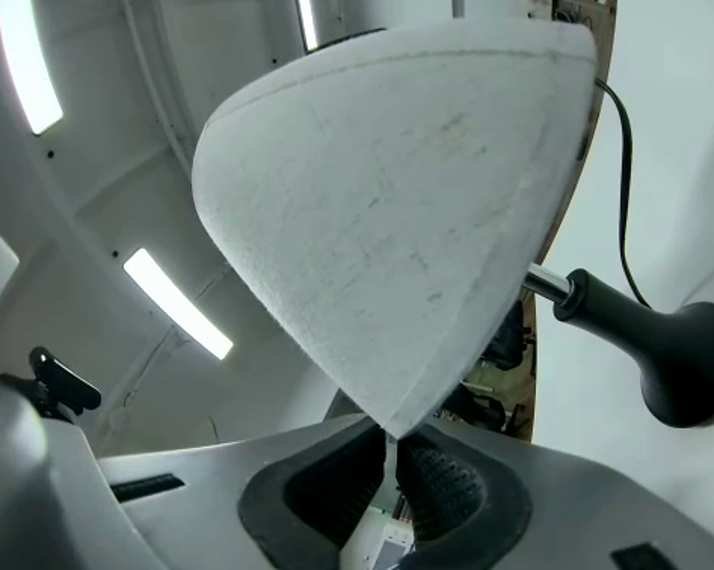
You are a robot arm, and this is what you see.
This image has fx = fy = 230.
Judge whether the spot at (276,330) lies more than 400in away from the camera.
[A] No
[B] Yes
A
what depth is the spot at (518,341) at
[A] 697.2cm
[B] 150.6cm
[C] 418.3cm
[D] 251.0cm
B
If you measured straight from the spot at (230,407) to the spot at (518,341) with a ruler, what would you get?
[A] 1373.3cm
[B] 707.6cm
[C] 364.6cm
C
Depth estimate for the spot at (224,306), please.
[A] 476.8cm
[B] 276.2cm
B
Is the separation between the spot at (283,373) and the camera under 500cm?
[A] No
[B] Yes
B
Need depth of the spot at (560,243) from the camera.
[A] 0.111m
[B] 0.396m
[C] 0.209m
B
